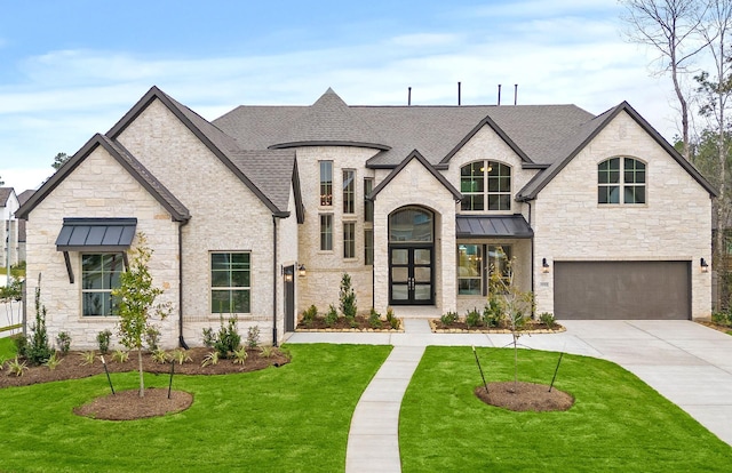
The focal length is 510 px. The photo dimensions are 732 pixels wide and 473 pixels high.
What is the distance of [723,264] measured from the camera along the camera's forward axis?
21.7 meters

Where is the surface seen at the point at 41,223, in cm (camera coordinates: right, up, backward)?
(-922, 37, -1447)

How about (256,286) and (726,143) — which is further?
(726,143)

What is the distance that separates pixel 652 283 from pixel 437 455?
53.1 ft

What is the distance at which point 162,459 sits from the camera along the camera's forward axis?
7.62 meters

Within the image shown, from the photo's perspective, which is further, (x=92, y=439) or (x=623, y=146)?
(x=623, y=146)

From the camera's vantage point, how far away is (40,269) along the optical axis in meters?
14.5

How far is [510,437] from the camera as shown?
27.9ft

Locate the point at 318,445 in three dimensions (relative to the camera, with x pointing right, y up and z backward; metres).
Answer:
(-0.76, -3.35, -8.16)

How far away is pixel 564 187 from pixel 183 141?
14.1m

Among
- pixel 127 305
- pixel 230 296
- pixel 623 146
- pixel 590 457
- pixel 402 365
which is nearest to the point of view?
pixel 590 457

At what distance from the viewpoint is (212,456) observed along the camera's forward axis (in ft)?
25.4

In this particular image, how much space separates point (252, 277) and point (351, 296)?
17.9 feet

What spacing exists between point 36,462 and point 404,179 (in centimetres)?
1528

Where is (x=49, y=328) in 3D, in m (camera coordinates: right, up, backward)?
(-9.05, -2.63, -14.56)

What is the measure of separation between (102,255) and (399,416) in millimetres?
10198

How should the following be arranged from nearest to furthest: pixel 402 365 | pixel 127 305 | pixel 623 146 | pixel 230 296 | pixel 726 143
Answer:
pixel 127 305 < pixel 402 365 < pixel 230 296 < pixel 623 146 < pixel 726 143

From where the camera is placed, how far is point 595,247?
19953mm

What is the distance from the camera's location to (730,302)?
20.2 m

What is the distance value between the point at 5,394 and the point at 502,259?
18056mm

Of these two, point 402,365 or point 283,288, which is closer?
point 402,365

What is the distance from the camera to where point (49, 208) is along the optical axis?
1450 centimetres

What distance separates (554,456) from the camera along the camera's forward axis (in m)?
7.75
